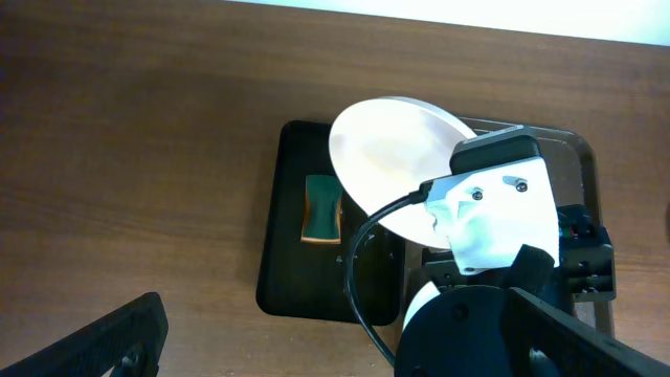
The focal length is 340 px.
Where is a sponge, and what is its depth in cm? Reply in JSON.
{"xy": [321, 230], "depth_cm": 47.6}
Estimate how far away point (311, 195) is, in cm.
49.1
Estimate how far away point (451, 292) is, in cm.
13.0
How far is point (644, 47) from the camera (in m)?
0.635
